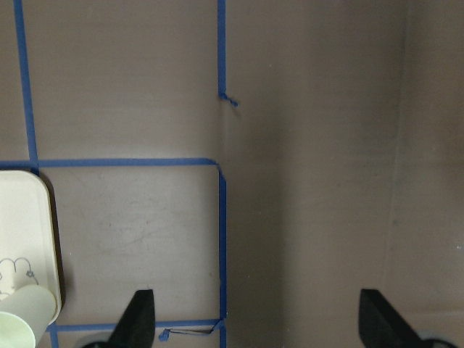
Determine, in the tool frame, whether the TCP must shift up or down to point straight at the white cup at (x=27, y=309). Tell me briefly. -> Move the gripper down.
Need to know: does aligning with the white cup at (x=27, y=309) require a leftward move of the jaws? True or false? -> true
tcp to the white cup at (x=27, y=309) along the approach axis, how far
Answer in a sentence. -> The forward distance from the fingertips along the gripper's axis to the white cup at (x=27, y=309) is 0.221 m.
